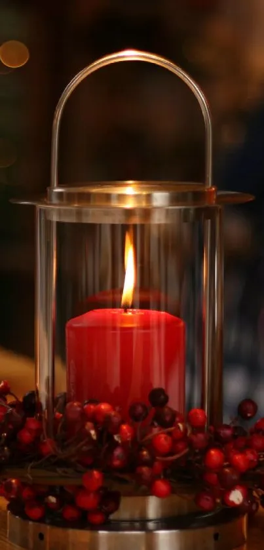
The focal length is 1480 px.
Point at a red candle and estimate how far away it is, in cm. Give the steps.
Pixel: (125, 353)
Edge pixels: (66, 353), (184, 352)
Size in pixels = √((184 - 66)² + (353 - 352)²) = 118 px
Real size ≈ 6.9 cm
Depth = focal length · real size / size in pixels = 1480 · 6.9 / 118 = 86.5 cm
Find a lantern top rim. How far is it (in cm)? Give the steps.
Pixel: (135, 196)
Edge pixels: (15, 200), (253, 196)
Size in pixels = √((253 - 15)² + (200 - 196)²) = 238 px
Real size ≈ 13.7 cm
Depth = focal length · real size / size in pixels = 1480 · 13.7 / 238 = 85.2 cm
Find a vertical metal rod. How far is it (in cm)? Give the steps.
Pixel: (46, 314)
Edge pixels: (44, 212), (48, 436)
Size in pixels = √((48 - 44)² + (436 - 212)²) = 224 px
Real size ≈ 13.4 cm
Depth = focal length · real size / size in pixels = 1480 · 13.4 / 224 = 88.5 cm
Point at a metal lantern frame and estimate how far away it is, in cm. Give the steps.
Pixel: (126, 212)
Edge pixels: (129, 50), (210, 422)
Size in pixels = √((210 - 129)² + (422 - 50)²) = 381 px
Real size ≈ 22.7 cm
Depth = focal length · real size / size in pixels = 1480 · 22.7 / 381 = 88.2 cm
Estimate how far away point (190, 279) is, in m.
0.87
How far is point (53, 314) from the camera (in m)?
0.88
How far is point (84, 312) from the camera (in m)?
0.88
